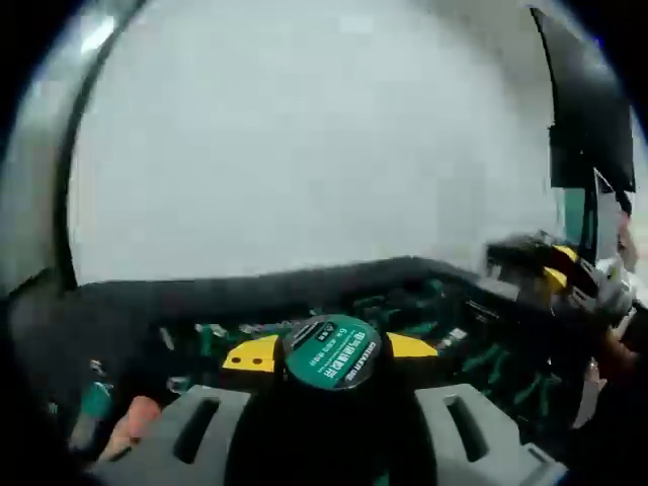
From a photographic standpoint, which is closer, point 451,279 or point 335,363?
point 335,363

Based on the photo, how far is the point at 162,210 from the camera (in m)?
0.43

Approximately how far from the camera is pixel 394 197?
2.245ft

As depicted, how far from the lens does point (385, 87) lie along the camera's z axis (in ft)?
1.89

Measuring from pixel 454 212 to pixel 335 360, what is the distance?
0.94 m

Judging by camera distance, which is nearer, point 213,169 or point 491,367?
point 491,367

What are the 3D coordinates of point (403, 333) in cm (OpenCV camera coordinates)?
(9.7, 11.7, 24.6)

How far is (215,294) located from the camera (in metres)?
0.37

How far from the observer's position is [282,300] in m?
0.36

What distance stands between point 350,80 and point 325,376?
733 millimetres

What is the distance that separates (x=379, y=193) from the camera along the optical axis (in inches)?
25.93

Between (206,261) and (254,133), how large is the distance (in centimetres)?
36.1

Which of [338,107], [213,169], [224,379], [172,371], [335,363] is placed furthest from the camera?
[338,107]

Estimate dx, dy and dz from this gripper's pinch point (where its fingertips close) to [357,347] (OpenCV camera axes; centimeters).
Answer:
(1.7, 0.0, -3.0)

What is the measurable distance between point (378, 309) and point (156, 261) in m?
0.56

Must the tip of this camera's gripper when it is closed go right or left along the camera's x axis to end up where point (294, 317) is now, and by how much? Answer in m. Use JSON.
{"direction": "left", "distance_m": 0.045}

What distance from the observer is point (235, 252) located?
1.746 ft

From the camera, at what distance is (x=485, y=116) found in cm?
78.5

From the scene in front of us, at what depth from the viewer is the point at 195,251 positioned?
489 millimetres

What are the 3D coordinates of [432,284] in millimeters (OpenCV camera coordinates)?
(214, 84, 397)

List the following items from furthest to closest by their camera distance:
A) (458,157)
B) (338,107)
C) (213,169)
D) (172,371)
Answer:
(458,157) → (338,107) → (213,169) → (172,371)

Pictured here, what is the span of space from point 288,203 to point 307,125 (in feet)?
0.74

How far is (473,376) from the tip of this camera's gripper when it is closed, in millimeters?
178

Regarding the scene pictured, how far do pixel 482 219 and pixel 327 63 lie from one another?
1.04 meters

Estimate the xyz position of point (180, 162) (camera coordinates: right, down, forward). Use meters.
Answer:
(-0.376, -0.205, 0.426)

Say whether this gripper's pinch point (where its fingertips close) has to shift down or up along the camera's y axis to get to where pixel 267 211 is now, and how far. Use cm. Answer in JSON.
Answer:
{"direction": "up", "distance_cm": 13.3}

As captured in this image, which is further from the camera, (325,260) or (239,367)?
(325,260)
